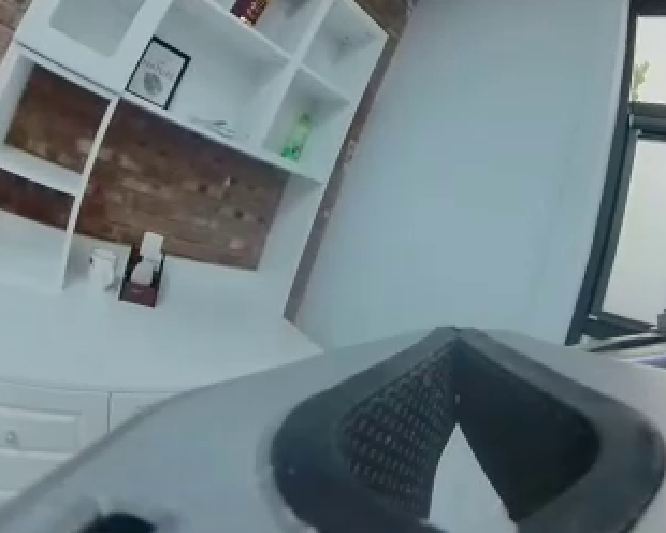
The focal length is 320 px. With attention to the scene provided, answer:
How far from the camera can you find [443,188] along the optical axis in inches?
46.68

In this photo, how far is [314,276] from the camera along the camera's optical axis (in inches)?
66.62

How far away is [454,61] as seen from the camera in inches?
46.84

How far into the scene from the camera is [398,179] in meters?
1.357

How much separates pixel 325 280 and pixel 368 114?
854mm

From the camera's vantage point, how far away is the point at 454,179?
1.153 m

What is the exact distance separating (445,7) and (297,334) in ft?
5.498

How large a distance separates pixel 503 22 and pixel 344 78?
76.9cm

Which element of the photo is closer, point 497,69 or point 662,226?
point 662,226

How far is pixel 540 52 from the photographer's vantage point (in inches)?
34.79

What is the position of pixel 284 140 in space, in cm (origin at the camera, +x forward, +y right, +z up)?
(127.3, -21.1, 48.3)

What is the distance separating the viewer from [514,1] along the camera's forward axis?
96.7 cm

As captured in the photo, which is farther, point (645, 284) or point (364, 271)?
point (364, 271)

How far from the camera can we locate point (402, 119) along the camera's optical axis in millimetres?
1374

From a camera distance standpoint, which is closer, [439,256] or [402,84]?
[439,256]

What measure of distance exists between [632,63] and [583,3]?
1.140 ft

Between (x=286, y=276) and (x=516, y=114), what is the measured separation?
1.062 metres

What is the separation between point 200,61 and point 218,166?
1.283 ft

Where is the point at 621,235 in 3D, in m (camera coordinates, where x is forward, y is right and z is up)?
(0.900, 1.049, 0.051)

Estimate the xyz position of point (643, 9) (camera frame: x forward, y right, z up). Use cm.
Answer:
(70.8, 137.2, 114.3)

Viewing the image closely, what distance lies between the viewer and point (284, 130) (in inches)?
49.46
